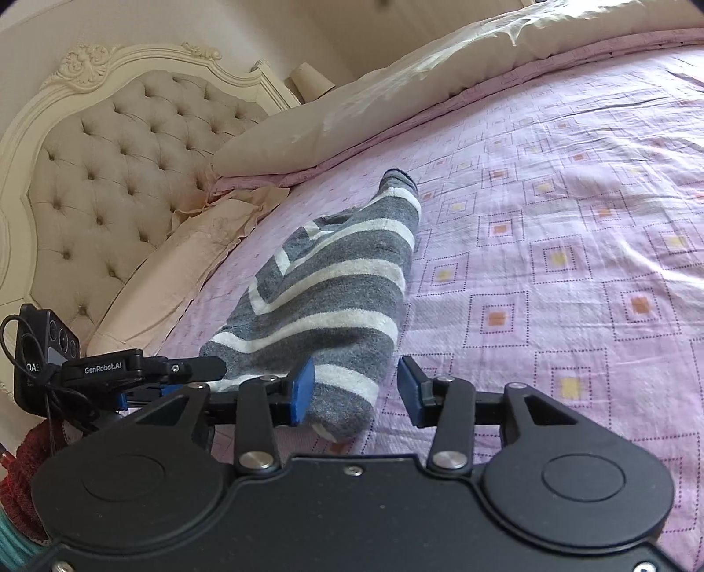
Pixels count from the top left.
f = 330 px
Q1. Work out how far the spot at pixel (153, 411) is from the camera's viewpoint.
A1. 0.071 m.

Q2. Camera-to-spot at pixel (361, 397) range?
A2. 0.150 m.

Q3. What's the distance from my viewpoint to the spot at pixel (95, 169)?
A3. 0.797 m.

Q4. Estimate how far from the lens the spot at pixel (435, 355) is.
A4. 0.178 m.

